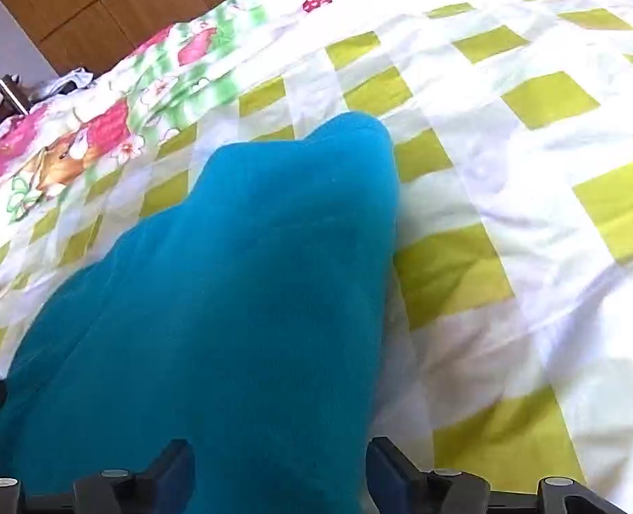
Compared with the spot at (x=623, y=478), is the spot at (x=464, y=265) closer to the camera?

nope

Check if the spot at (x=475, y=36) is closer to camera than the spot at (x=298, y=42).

yep

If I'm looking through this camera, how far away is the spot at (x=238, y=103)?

The camera is 54.9 centimeters from the spot at (x=238, y=103).

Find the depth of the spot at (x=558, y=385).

Depth: 18.4 centimeters.

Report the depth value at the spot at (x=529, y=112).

31.2 centimeters.

